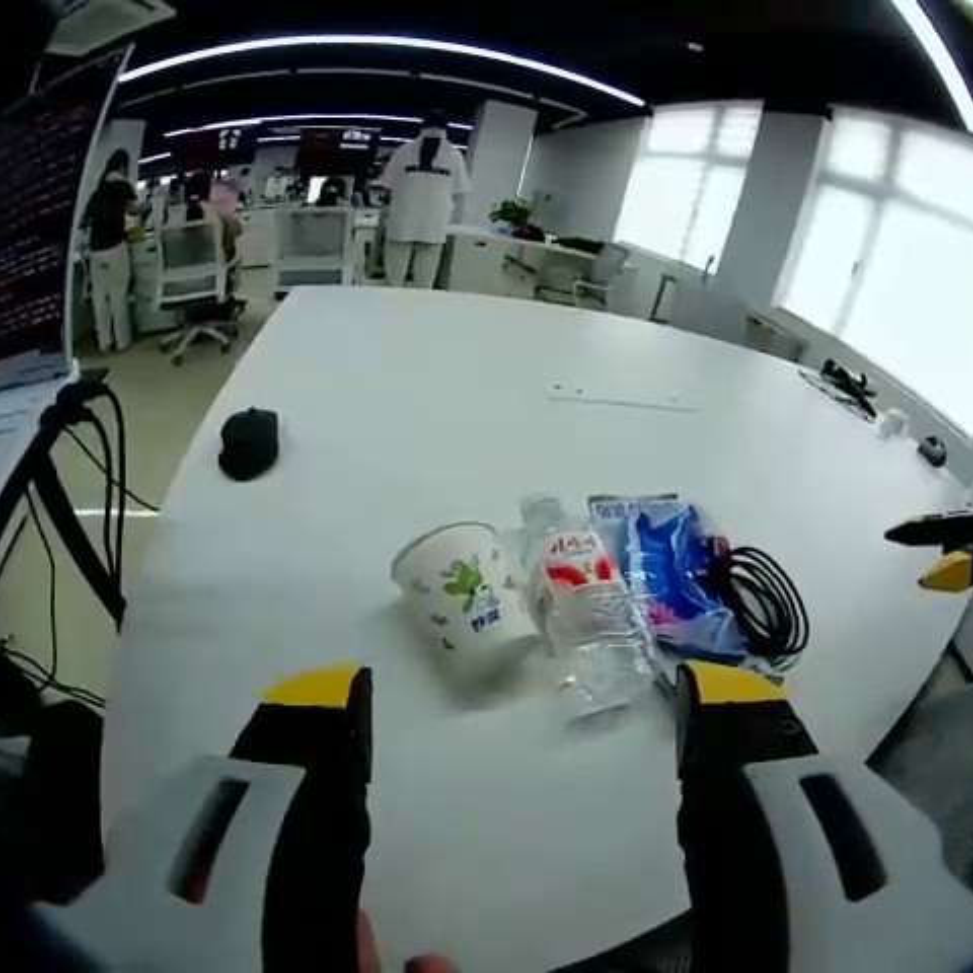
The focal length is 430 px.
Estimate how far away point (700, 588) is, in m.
0.303
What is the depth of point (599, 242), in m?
3.134
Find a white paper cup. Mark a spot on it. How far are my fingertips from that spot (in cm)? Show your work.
Where the fingertips would meet: pixel (515, 649), depth ≈ 12.4 cm
White paper cup: pixel (455, 576), depth ≈ 23.5 cm
Ahead = object depth − fingertip depth = 23.5 − 12.4 = 11.1 cm
Right of the fingertips ≈ -3.6 cm
Down from the fingertips ≈ 0.2 cm
Distance = √(ahead² + right² + down²) = √(11.1² + (-3.6)² + 0.2²) = 11.7 cm
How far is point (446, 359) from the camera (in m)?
0.632
